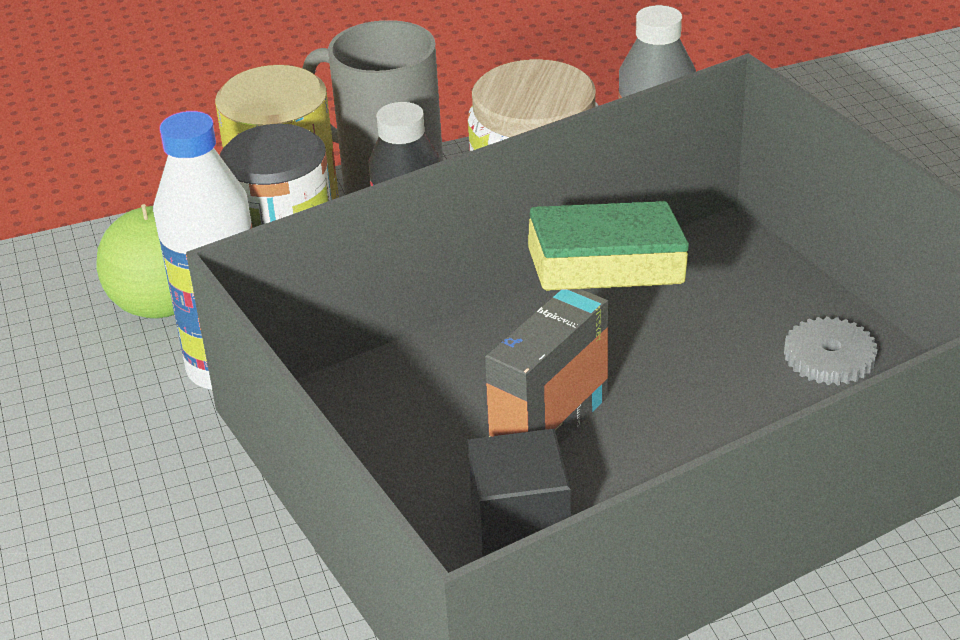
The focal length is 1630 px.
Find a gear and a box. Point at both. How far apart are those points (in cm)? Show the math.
Gear: at (824, 362), depth ≈ 99.5 cm
Box: at (550, 367), depth ≈ 91.6 cm
Difference across the image ≈ 17.0 cm
Depth difference = 99.5 - 91.6 = 7.9 cm
Total distance = sqrt(difference across the image^2 + depth difference^2) = sqrt(17.0^2 + 7.9^2) = 18.7 cm
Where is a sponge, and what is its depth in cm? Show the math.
Pixel: (607, 245)
Opposite edges: (529, 249), (687, 242)
Size in the image = sqrt((687 - 529)^2 + (249 - 242)^2) = 158 px
True size ≈ 9.3 cm
Distance from the camera = focal length * true size / size in the image = 1630 * 9.3 / 158 = 95.9 cm
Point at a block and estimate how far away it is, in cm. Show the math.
Pixel: (517, 486)
Opposite edges: (471, 498), (567, 480)
Size in the image = sqrt((567 - 471)^2 + (498 - 480)^2) = 98 px
True size ≈ 5.3 cm
Distance from the camera = focal length * true size / size in the image = 1630 * 5.3 / 98 = 88.2 cm
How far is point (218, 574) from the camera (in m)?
0.896
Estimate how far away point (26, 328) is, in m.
1.076
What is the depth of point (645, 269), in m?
0.949
